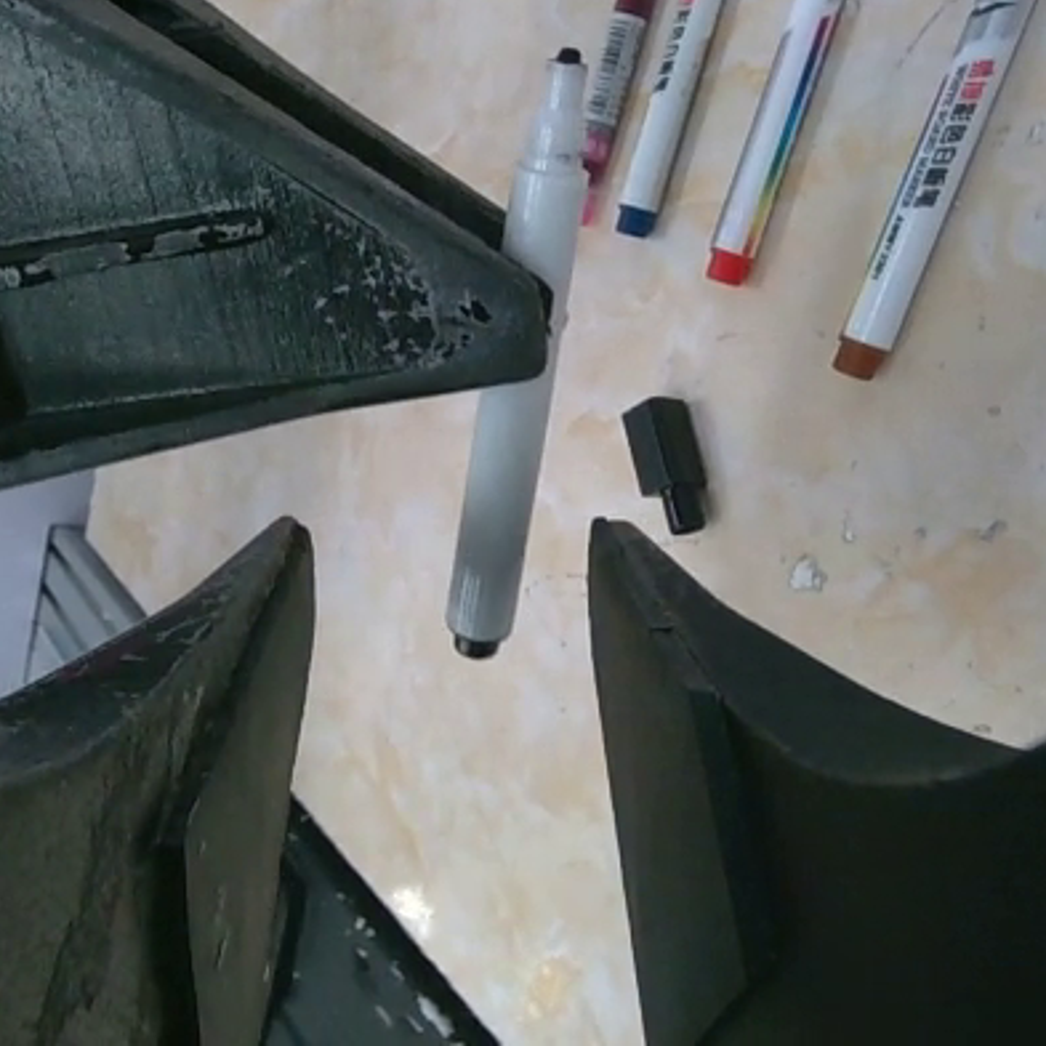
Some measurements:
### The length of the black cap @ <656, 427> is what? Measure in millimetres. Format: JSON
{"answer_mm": 33}

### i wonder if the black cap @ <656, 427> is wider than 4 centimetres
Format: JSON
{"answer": false}

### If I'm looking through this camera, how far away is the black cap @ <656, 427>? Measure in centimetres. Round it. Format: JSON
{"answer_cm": 26}

